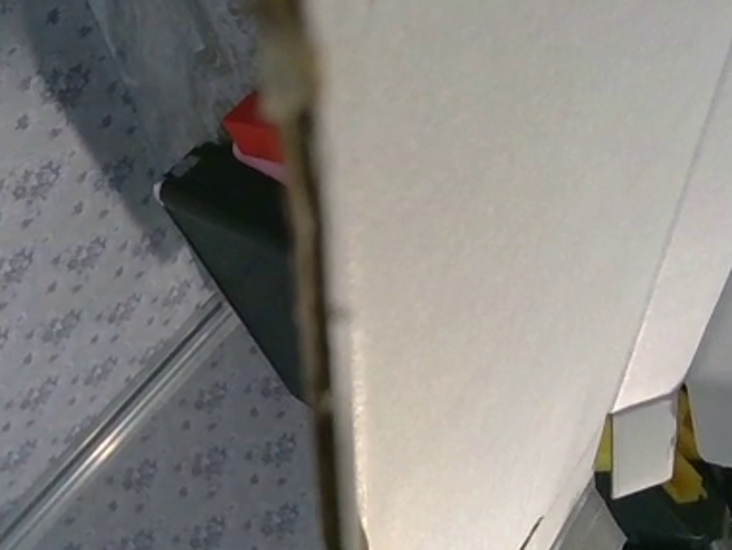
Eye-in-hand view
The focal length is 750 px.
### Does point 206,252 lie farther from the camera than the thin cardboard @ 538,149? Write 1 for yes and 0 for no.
1

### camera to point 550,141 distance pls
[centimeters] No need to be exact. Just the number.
12

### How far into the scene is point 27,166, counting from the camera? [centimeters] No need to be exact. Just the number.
63

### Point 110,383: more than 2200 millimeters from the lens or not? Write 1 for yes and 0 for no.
0

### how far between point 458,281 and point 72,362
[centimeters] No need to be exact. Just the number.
79

